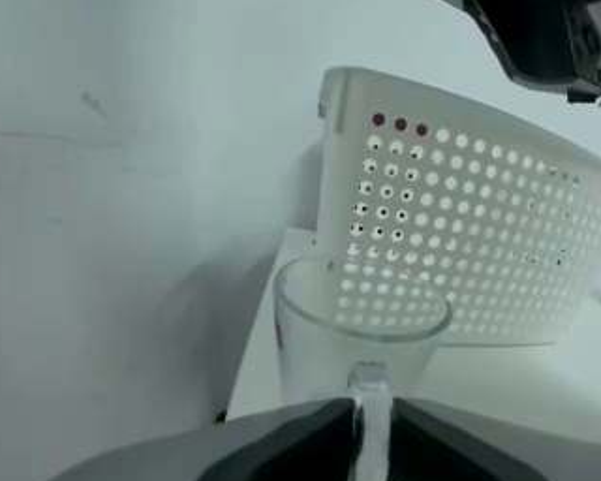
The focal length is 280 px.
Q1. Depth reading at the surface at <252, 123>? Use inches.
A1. I'd say 23.8 inches.

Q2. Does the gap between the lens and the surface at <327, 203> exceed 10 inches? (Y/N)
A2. N

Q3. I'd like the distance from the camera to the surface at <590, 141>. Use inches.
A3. Estimated at 20.4 inches.

